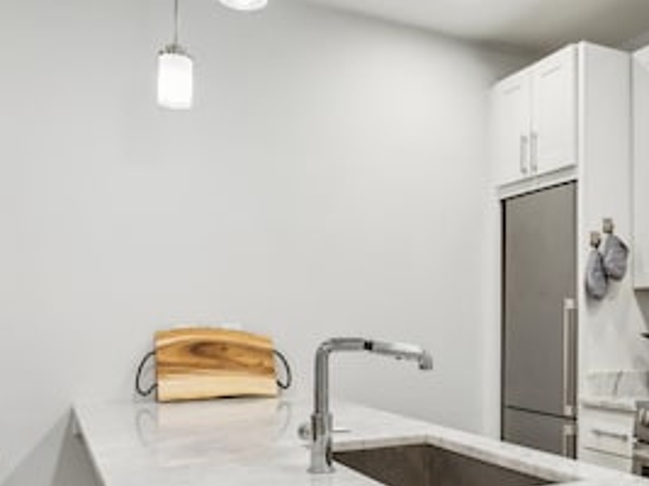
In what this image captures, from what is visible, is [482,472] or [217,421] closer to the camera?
[482,472]

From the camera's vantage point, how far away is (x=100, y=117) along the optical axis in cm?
317

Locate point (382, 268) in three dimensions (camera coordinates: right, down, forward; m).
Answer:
(0.29, 0.13, 3.55)

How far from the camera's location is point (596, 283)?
3.08 m

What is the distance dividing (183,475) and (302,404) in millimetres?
1365

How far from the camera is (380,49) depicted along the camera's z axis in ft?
12.0

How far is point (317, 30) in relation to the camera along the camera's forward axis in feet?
11.7

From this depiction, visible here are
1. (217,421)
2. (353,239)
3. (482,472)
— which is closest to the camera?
(482,472)

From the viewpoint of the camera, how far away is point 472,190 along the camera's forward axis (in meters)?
3.77

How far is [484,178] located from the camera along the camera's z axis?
3.81 m

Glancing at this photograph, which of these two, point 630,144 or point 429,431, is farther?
point 630,144

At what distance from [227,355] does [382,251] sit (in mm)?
921

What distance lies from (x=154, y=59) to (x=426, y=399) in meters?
1.96

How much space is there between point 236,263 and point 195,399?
637 mm

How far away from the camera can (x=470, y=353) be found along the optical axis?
3676 millimetres

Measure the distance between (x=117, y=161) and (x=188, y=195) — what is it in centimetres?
30

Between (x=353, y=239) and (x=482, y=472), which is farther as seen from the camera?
(x=353, y=239)

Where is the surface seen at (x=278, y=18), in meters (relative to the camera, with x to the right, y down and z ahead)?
(-0.18, -0.99, 3.49)

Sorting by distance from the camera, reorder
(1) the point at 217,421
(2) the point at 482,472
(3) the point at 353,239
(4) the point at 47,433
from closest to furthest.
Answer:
1. (2) the point at 482,472
2. (1) the point at 217,421
3. (4) the point at 47,433
4. (3) the point at 353,239

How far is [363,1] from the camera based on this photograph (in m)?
3.50

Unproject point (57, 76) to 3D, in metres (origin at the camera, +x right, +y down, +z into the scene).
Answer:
(-1.02, -0.63, 3.13)

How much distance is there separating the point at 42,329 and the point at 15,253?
0.30 meters

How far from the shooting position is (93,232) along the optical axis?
10.2ft
